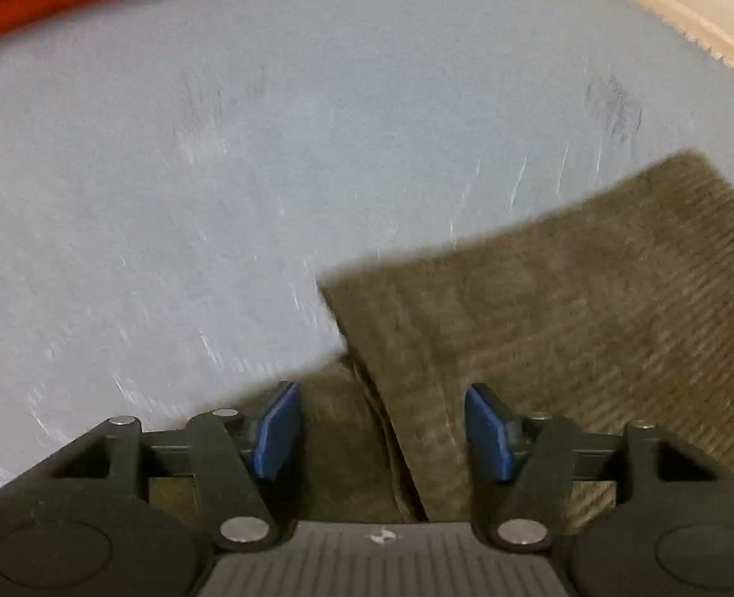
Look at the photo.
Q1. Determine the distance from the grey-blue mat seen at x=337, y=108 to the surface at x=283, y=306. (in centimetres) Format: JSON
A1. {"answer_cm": 21.3}

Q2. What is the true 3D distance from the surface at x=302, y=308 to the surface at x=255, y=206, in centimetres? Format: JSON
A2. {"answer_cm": 9.1}

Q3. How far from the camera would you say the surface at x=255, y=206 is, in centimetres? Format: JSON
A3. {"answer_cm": 31.6}

